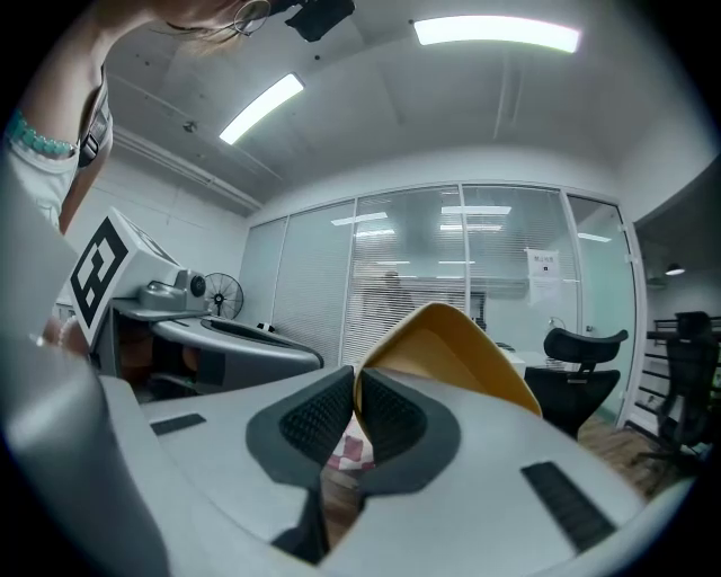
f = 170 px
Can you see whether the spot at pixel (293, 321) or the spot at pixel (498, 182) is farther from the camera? spot at pixel (293, 321)
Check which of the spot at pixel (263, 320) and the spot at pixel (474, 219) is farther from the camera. spot at pixel (263, 320)
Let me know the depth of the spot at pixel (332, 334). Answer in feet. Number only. 5.4
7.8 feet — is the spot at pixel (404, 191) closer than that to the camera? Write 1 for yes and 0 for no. 1
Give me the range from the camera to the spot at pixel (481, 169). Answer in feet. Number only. 4.1
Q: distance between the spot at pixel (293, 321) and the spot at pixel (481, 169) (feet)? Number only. 8.5
